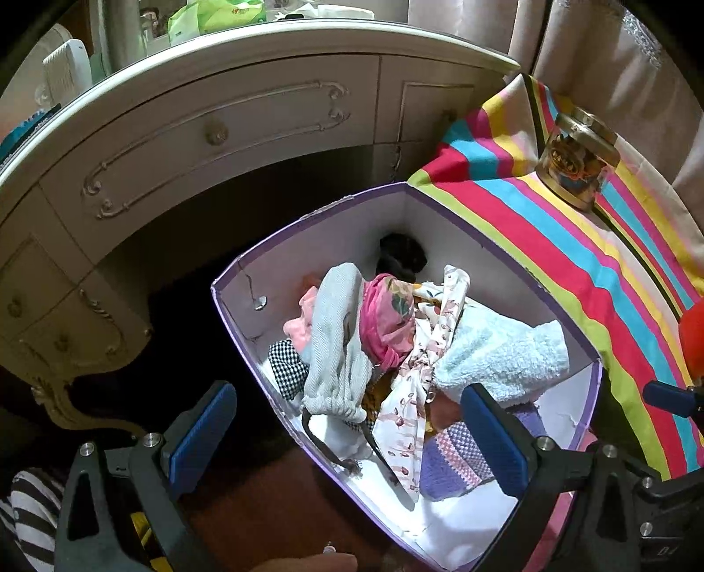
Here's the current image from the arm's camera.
Which is closer to where the photo was taken from, the surface at (512,276) or the light blue towel near (502,357)?
the light blue towel near (502,357)

Does the camera see the cream dresser near (211,132) at a greater distance than the pink floral cloth near (390,319)? (yes/no)
yes

Need depth of the white floral strip near (414,396) from the camera. I need it in centimetres. Round it.
19 cm

Compare the depth of the purple-rimmed white box near (310,220) and the surface at (338,350). Which is farther?
the purple-rimmed white box near (310,220)

